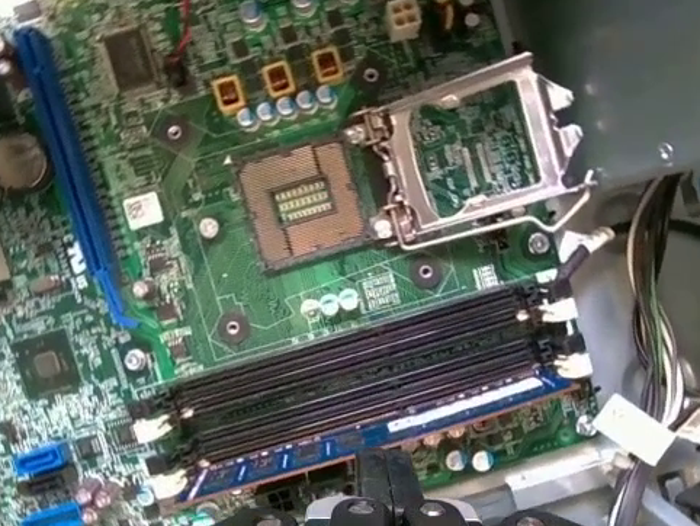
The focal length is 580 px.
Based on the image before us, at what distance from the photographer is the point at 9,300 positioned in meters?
0.211

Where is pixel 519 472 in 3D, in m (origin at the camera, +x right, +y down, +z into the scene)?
(0.068, 0.084, 0.226)

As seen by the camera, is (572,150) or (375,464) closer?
(375,464)

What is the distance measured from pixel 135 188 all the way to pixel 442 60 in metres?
0.122

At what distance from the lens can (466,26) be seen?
8.31 inches

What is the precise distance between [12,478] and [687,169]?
0.248 m

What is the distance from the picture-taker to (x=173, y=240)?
0.696 ft

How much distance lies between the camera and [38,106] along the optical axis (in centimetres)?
20.1

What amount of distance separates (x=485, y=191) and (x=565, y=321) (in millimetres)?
55

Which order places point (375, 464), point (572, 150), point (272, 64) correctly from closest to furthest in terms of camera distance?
point (375, 464), point (572, 150), point (272, 64)

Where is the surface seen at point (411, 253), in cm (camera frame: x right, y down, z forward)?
(2.3, -0.3, 21.4)

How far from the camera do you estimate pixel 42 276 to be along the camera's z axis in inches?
8.31

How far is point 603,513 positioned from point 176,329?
18.6 centimetres

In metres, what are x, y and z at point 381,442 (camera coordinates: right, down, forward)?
(0.010, 0.057, 0.179)

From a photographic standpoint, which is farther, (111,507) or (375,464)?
(111,507)

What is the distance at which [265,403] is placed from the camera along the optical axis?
0.211 meters

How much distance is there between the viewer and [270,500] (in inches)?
8.18

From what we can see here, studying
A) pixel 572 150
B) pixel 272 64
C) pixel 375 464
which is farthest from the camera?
pixel 272 64

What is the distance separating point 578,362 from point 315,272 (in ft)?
0.323

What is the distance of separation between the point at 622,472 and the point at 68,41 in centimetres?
24.8

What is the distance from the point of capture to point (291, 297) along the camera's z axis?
0.214 meters

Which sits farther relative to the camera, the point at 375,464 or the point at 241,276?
the point at 241,276

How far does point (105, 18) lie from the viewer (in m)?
0.210
